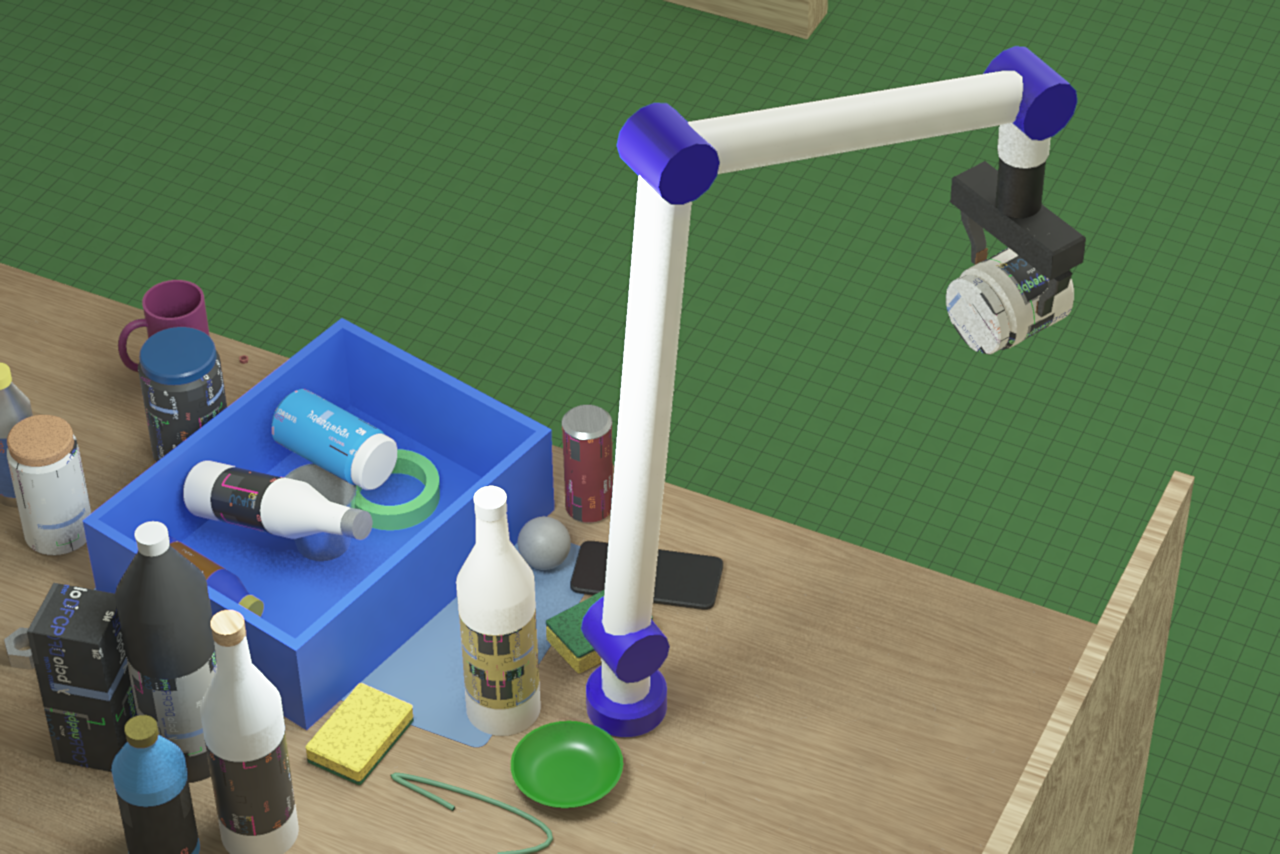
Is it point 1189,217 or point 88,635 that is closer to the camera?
point 88,635

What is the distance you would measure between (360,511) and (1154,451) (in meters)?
1.73

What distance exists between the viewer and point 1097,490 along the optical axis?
430.3 cm

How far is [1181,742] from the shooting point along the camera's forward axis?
12.953ft

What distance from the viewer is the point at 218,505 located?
3077mm

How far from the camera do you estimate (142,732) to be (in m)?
2.74

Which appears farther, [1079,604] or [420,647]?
[1079,604]

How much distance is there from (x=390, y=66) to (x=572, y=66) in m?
0.32

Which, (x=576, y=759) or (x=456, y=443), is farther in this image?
(x=456, y=443)

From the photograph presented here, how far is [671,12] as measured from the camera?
5.20 metres

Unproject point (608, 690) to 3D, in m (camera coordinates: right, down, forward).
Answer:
(-0.032, 0.266, 2.955)

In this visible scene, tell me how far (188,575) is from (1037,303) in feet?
2.84

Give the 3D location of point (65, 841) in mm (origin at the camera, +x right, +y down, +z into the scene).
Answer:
(-564, 407, 2880)

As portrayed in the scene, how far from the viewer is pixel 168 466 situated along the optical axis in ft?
10.16

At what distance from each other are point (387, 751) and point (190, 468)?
0.40 metres

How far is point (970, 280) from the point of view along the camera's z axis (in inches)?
113.67

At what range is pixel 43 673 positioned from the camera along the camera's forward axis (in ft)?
9.38
